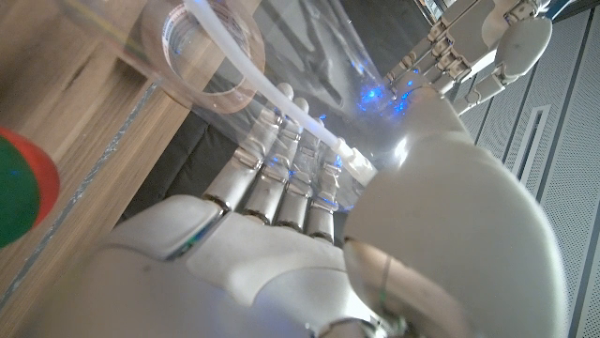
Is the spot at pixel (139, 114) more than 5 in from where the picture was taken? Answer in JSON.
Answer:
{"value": true}
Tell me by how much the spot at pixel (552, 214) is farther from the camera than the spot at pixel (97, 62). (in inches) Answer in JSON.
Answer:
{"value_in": 36.9}
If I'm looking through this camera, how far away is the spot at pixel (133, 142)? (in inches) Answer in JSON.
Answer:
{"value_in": 12.4}
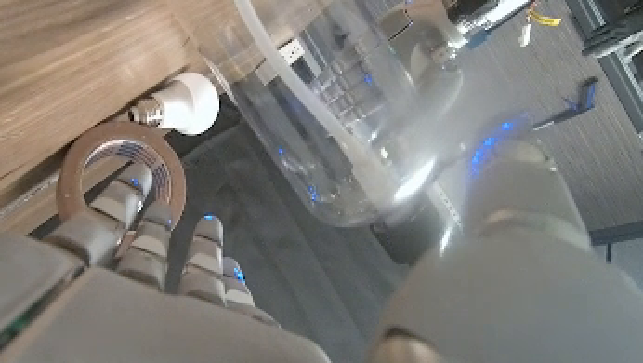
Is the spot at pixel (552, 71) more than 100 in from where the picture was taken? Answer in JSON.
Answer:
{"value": false}
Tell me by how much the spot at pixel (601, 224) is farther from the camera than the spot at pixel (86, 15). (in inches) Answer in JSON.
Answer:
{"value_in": 84.3}
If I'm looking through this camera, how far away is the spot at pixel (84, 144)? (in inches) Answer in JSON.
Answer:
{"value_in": 12.6}
